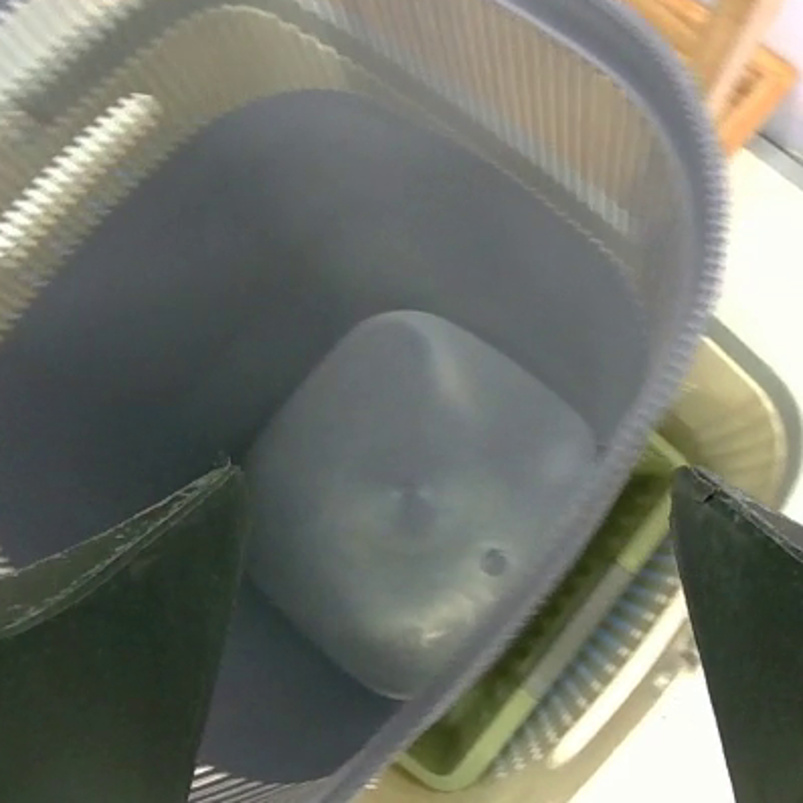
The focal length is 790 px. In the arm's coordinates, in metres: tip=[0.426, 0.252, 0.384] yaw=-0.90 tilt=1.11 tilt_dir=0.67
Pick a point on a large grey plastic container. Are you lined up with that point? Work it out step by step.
Large grey plastic container: pixel (338, 112)
Spot straight below the gripper: (458, 541)
Error right in the image ≈ -0.054 m
Error up in the image ≈ 0.181 m
Image right, in the arm's axes = (cos(yaw), sin(yaw)) = (cos(-0.90), sin(-0.90)) = (0.622, -0.783)
Image up, in the arm's axes = (-sin(yaw), cos(yaw)) = (0.783, 0.622)
Move = error right * image right + error up * image up = -0.054 * (0.622, -0.783) + 0.181 * (0.783, 0.622) = (0.108, 0.155) m
New position = tip + move = (0.426, 0.252) + (0.108, 0.155) = (0.534, 0.407) m
Distance to move = sqrt(0.108^2 + 0.155^2) = 0.189 m
Lined up (within 0.02 m)? 0.189 >= 0.02, so no
